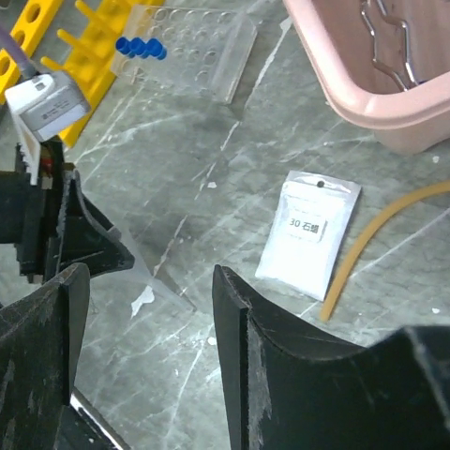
How far sideways must you move the gripper to be aligned with the small white packet near (318, 201)?
1) left by 12.7 centimetres
2) right by 12.7 centimetres
2
Along the approach direction, how far is the small white packet near (318, 201) past the fingertips?
1) 14.3 centimetres
2) 24.3 centimetres
1
